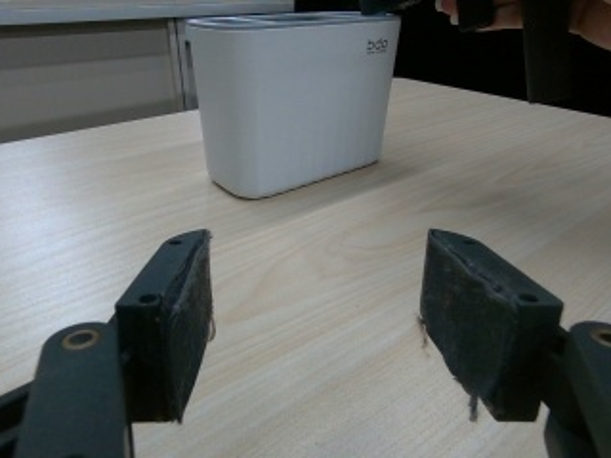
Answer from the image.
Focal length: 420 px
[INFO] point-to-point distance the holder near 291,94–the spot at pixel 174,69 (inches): 58.2
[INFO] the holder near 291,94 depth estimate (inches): 10.4
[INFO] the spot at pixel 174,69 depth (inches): 61.3
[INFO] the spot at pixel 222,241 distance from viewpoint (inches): 9.7
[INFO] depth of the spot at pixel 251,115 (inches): 10.2
